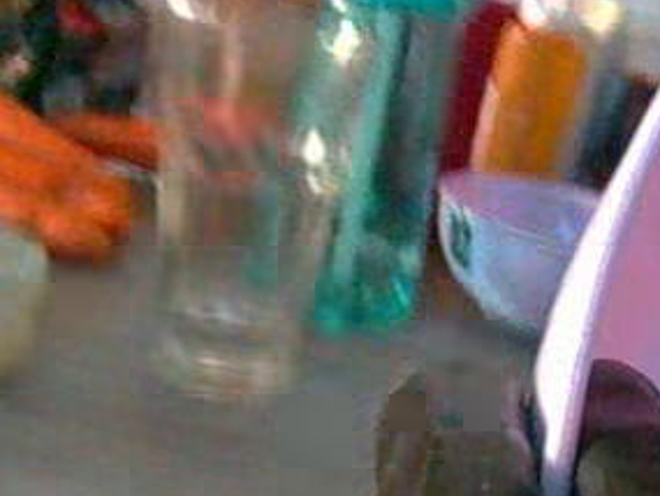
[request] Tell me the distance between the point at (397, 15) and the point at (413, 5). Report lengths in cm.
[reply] Around 0.8 cm
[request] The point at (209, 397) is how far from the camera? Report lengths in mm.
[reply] Around 359 mm
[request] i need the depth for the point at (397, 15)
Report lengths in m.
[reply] Around 0.407 m
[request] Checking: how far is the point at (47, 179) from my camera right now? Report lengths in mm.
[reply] Around 489 mm
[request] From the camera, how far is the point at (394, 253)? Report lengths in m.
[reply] Around 0.448 m
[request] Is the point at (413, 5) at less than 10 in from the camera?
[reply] No
